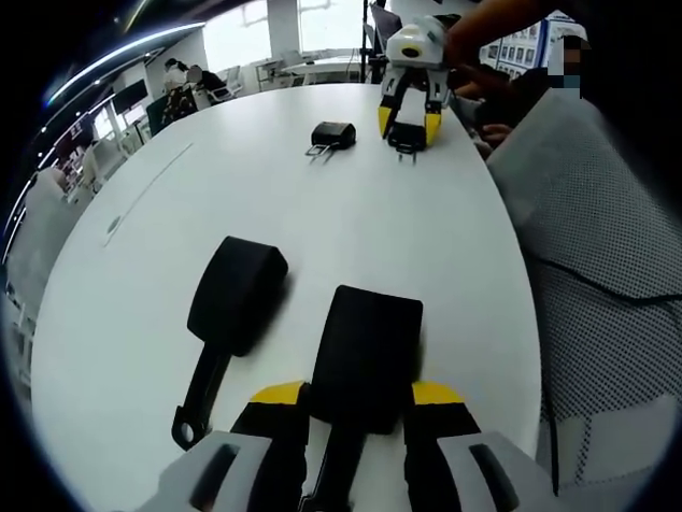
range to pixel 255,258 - 0.134 m
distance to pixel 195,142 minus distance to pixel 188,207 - 0.141 m
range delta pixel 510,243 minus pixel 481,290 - 0.025 m
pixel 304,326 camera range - 0.137 m
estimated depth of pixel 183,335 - 0.133 m
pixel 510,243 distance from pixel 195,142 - 0.546 m
